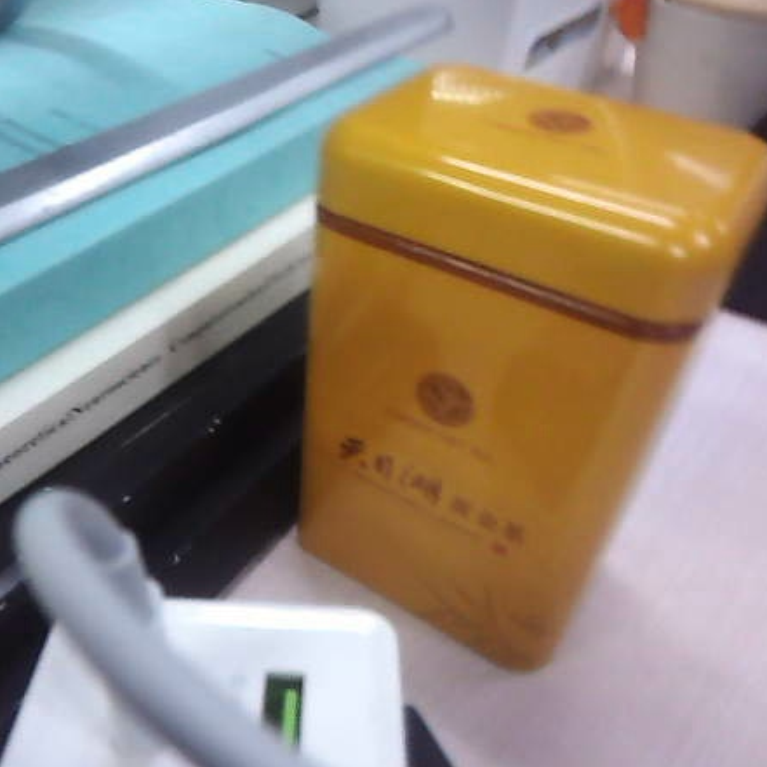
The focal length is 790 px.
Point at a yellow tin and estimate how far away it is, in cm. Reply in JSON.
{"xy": [531, 244], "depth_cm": 14.2}
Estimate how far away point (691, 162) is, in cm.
14.8
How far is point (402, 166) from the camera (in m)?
0.150
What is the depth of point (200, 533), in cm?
21.2
